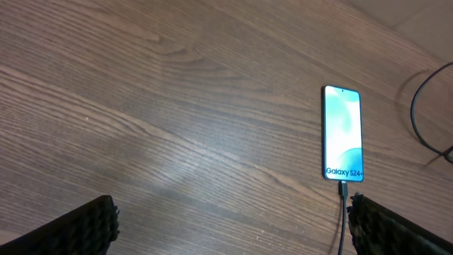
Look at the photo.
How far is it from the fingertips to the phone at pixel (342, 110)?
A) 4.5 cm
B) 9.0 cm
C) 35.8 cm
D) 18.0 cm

C)

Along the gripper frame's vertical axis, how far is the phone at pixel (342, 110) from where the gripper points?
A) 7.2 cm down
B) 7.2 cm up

A)

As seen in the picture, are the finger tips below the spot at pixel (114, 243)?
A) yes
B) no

B)

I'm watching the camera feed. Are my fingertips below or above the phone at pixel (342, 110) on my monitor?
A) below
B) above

A)

